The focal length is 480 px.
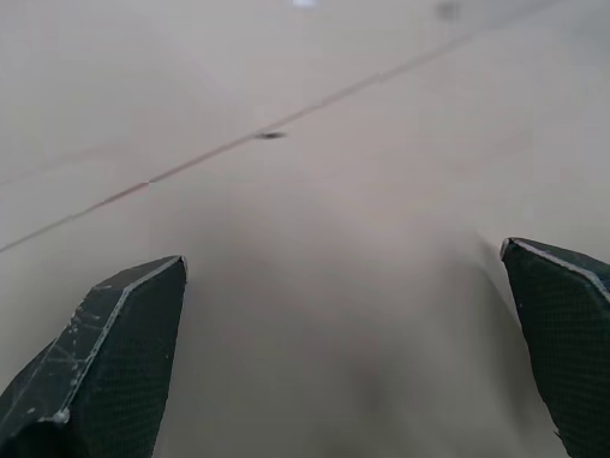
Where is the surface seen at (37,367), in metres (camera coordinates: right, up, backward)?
(-0.035, -0.018, -0.060)

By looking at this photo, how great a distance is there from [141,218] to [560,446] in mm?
103

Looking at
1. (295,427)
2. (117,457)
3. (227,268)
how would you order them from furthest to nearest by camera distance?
(227,268)
(295,427)
(117,457)

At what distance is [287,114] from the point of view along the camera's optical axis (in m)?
0.140

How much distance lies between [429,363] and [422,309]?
12 millimetres

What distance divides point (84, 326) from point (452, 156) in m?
0.101

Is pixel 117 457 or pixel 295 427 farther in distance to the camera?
pixel 295 427

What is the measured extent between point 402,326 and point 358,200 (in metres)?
0.035

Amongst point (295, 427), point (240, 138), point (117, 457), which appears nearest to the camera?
point (117, 457)

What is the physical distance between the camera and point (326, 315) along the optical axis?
0.334 ft

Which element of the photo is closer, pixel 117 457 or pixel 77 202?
pixel 117 457

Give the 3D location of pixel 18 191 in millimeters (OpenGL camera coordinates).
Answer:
(-75, 10, -122)

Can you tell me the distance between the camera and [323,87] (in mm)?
148

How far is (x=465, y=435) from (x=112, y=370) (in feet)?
0.212

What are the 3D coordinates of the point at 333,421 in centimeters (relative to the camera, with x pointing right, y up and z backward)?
(0.5, -3.7, -8.9)

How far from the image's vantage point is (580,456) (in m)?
0.071

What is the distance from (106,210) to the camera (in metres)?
0.118

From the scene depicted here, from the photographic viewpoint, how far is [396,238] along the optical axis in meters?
0.113

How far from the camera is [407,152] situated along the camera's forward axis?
131 millimetres

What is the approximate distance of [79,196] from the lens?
121 mm

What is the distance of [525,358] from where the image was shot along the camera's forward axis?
0.097 meters
